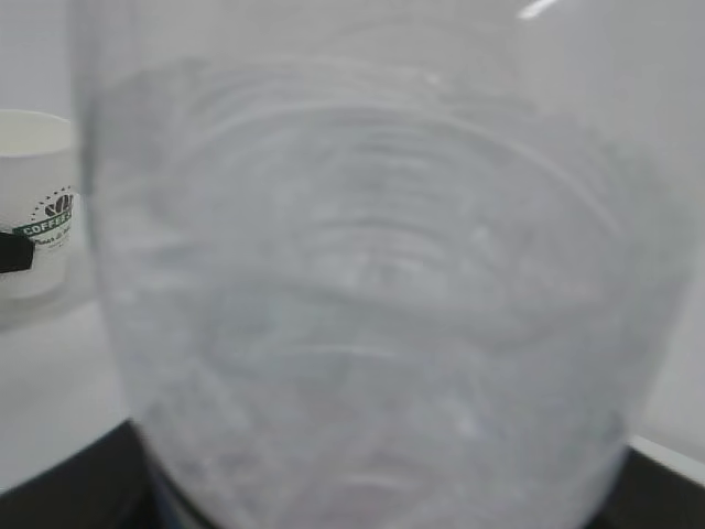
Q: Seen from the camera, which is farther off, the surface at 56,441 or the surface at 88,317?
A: surface at 88,317
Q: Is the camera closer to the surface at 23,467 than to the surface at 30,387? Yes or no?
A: Yes.
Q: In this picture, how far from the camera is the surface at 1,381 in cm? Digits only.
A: 35.6
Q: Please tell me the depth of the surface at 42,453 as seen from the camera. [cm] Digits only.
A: 31.3
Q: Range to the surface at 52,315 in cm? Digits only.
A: 41.9
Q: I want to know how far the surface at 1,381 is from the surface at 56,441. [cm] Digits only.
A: 7.0
